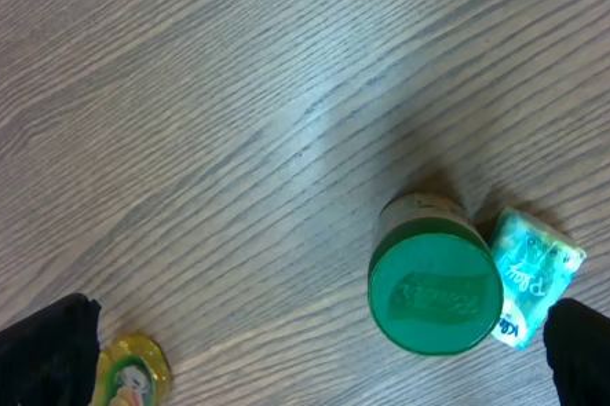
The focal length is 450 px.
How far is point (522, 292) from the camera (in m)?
0.269
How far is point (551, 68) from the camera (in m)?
0.271
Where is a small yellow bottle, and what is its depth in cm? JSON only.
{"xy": [134, 377], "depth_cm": 31.1}
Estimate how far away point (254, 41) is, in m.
0.291
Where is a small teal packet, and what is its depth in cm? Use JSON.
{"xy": [537, 259], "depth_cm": 26.5}
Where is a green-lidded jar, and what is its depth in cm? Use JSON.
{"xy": [434, 275], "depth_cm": 21.4}
